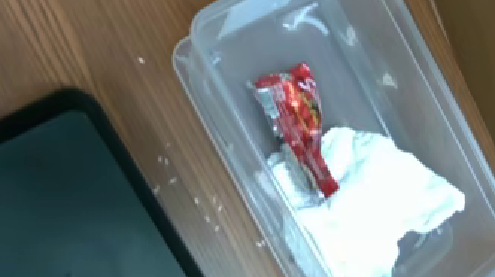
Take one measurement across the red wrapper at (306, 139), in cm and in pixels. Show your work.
Physical size ≈ 12.8 cm
Edge pixels: (279, 73), (329, 196)
Size in pixels = √((329 - 279)² + (196 - 73)²) = 133 px
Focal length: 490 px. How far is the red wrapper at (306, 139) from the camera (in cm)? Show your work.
Depth = focal length × physical size / size in pixels = 490 × 12.8 / 133 = 47.2 cm
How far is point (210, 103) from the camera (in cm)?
45.8
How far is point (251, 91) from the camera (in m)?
0.478
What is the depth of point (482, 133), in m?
0.582
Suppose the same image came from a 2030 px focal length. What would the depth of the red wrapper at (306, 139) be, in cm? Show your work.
Depth = focal length × physical size / size in pixels = 2030 × 12.8 / 133 = 195.4 cm
